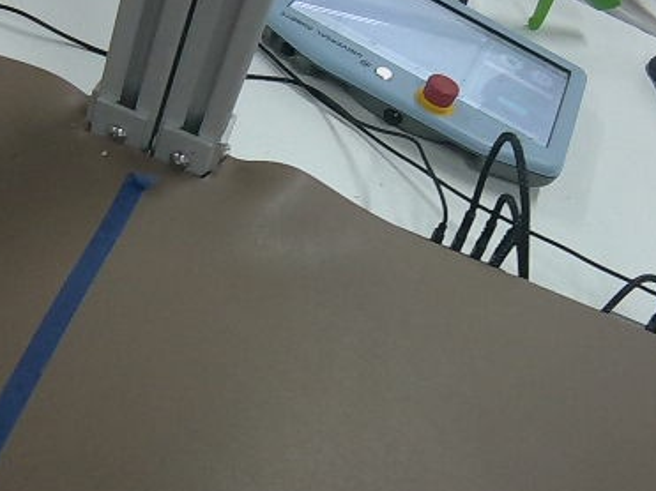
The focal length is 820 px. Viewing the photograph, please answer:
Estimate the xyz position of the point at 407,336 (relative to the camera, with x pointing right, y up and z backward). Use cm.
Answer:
(4.0, -4.5, -40.6)

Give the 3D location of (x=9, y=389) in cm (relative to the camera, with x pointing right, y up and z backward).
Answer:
(-12.1, -5.5, -31.2)

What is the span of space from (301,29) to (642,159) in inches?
15.11

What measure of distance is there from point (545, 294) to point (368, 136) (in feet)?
0.878

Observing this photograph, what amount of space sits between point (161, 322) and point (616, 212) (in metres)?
0.524

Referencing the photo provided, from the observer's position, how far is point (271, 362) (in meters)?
0.365

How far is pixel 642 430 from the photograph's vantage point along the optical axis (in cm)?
42.4

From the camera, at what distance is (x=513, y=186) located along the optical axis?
28.34 inches

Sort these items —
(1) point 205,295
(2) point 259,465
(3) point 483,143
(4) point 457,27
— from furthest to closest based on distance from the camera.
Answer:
(4) point 457,27, (3) point 483,143, (1) point 205,295, (2) point 259,465

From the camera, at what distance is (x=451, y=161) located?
2.314 ft

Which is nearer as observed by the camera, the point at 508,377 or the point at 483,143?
the point at 508,377

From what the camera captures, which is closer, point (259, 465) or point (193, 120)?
point (259, 465)

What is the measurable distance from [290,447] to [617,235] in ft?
1.594

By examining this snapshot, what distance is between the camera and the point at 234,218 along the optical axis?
1.357ft

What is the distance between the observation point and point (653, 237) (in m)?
0.749

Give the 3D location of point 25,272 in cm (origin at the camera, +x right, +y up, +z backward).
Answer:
(-12.8, -1.2, -34.9)

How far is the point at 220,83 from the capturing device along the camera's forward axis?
38.3 centimetres

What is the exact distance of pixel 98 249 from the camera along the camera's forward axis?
37.1 centimetres

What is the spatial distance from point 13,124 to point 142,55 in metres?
0.076

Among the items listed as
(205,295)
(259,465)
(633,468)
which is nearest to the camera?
(259,465)

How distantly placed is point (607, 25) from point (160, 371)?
34.82 inches

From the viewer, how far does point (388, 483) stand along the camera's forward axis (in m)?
0.346
